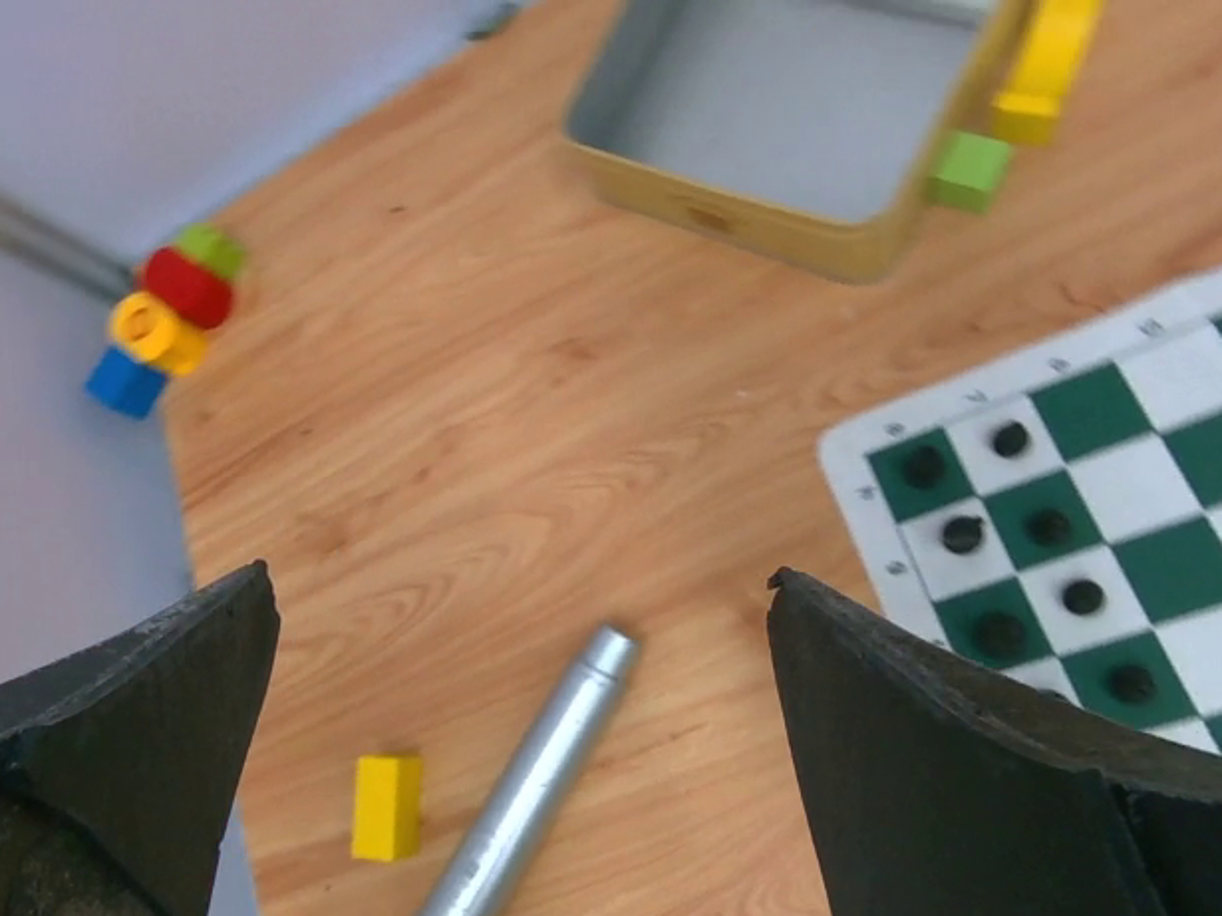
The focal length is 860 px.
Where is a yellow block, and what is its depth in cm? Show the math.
Location: (388, 773)
Opposite edges: (384, 859), (388, 756)
Apparent span = sqrt((388 - 384)**2 + (859 - 756)**2) = 103 px
Actual span ~ 5.1 cm
Distance = focal length * actual span / apparent span = 860 * 5.1 / 103 = 42.6 cm
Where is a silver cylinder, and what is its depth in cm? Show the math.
Location: (481, 869)
Opposite edges: (495, 787), (549, 821)
Apparent span = sqrt((549 - 495)**2 + (821 - 787)**2) = 64 px
Actual span ~ 3.0 cm
Distance = focal length * actual span / apparent span = 860 * 3.0 / 64 = 40.3 cm
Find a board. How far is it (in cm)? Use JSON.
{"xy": [1095, 497], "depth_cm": 36.5}
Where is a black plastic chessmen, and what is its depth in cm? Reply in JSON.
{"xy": [962, 531], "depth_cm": 37.5}
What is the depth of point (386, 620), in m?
0.492
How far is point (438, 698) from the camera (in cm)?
46.7
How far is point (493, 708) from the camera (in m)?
0.453
